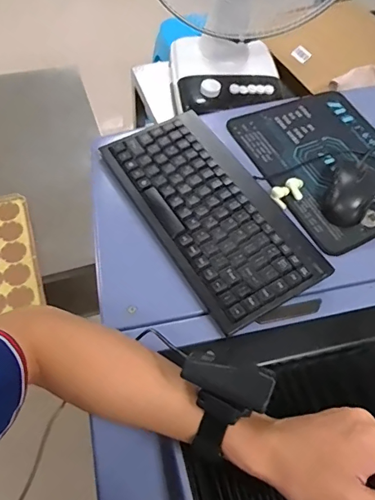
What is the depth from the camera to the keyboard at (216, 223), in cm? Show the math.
Opposite edges: (153, 125), (279, 306)
Physical span across the line of sight ≈ 27.0 cm
Apparent span = √((279 - 153)² + (306 - 125)²) = 221 px
Focal length ≈ 430 px
Depth = focal length × physical span / apparent span = 430 × 27.0 / 221 = 52.5 cm
